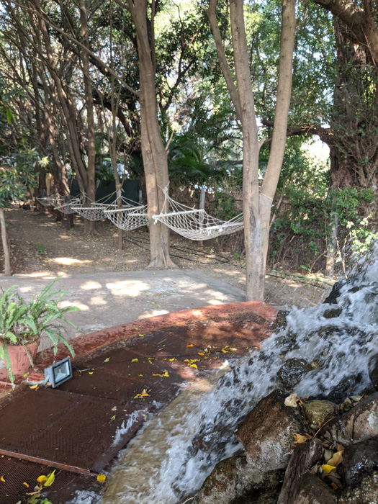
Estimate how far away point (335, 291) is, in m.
3.19
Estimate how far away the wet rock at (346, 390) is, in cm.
172.7
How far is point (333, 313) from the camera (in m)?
2.74
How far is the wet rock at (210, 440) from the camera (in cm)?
176.8
